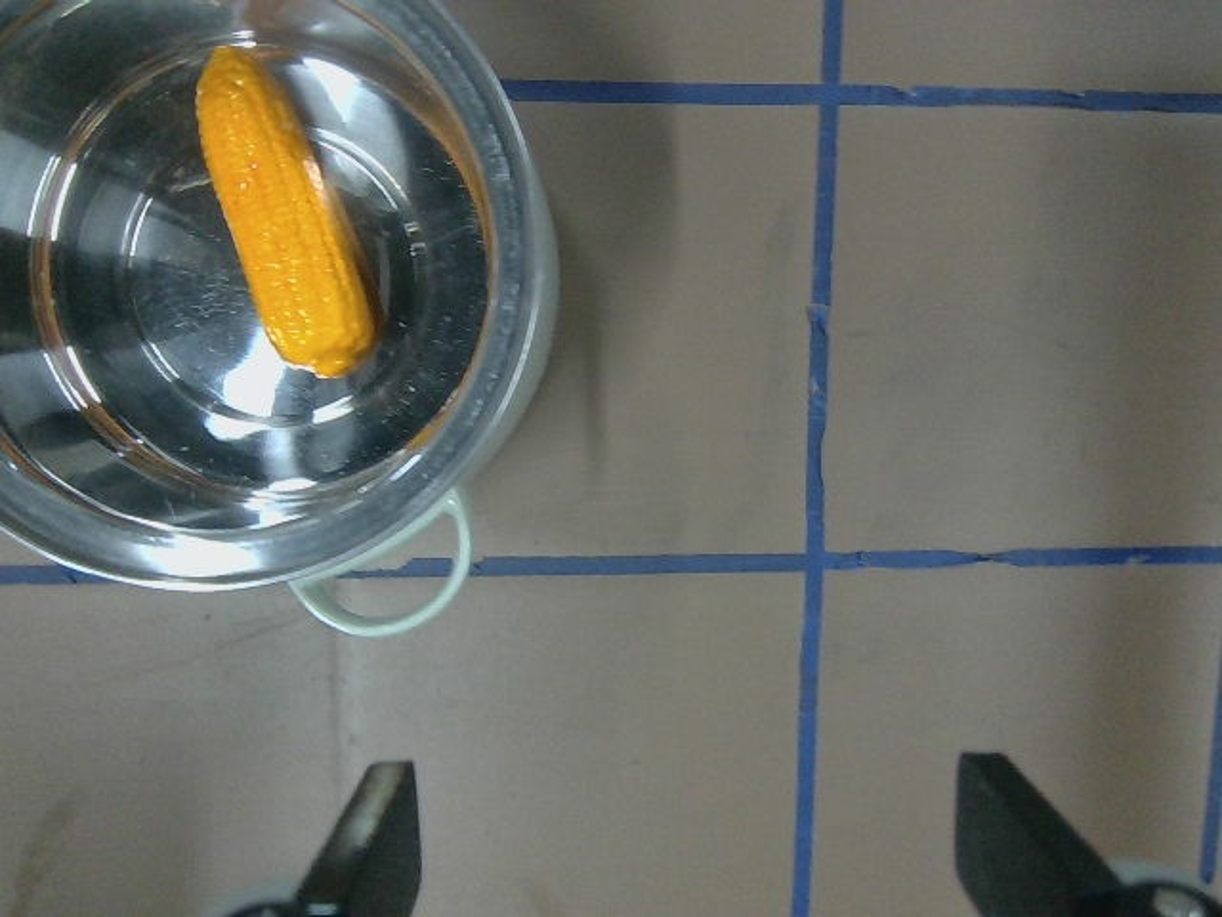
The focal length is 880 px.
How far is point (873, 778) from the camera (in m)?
0.479
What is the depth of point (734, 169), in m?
0.438
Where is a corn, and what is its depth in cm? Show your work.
Location: (287, 220)
Edge pixels: (226, 45), (339, 374)
Size in the image = √((339 − 226)² + (374 − 45)²) = 348 px
Real size ≈ 13.7 cm
Distance = focal length × real size ÷ size in the image = 880 × 13.7 ÷ 348 = 34.6 cm
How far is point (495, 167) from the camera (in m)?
0.311
